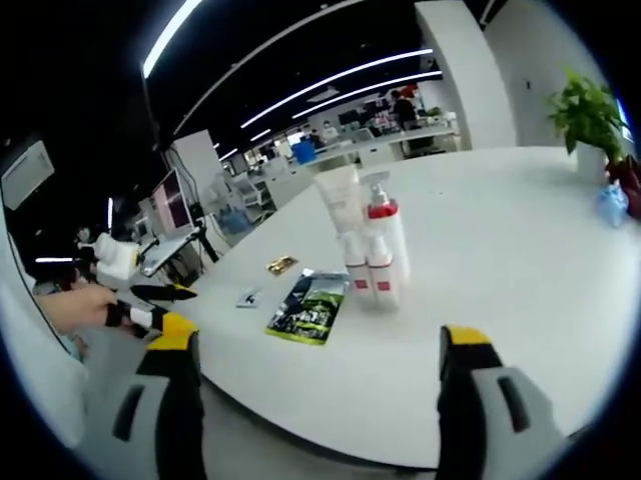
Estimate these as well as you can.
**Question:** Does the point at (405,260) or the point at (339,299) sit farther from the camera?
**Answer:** point at (339,299)

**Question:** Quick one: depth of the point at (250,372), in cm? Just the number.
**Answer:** 24.0

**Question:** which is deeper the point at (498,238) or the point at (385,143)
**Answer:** point at (385,143)

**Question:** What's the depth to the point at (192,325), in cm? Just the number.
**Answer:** 22.0

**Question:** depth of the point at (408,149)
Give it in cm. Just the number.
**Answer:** 286.0

